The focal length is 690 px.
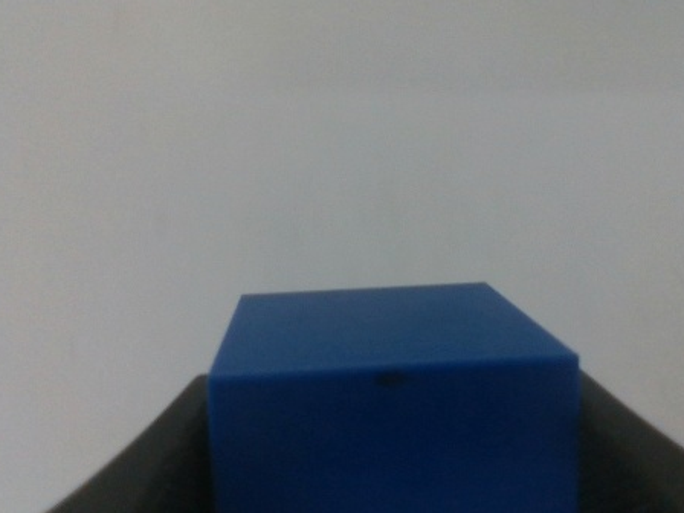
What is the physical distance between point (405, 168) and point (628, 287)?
3.65 inches

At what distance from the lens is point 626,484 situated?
84mm

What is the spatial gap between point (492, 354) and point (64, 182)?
0.558 ft

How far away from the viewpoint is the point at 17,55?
22.7 cm

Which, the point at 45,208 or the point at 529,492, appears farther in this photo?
the point at 45,208

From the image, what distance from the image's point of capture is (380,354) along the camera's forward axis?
0.118 m

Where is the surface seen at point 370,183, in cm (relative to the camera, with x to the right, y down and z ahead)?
(1.0, -2.5, 23.9)

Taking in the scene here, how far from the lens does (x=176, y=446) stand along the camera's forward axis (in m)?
0.094

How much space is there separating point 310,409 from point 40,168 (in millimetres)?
163

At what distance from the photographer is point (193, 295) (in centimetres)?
24.0

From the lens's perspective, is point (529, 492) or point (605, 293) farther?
point (605, 293)

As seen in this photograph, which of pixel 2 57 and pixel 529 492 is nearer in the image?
pixel 529 492

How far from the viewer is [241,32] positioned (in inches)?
9.03

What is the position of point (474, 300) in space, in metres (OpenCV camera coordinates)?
(0.034, 0.011, 0.176)

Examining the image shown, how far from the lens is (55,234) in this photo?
23.4 centimetres

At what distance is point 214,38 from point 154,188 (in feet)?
0.175

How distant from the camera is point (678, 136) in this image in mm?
243

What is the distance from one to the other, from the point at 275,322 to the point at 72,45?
0.437ft

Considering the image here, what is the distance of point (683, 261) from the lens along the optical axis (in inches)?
9.78

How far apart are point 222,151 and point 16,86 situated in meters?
0.068

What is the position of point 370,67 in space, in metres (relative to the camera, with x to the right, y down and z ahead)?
(0.010, -0.064, 0.233)
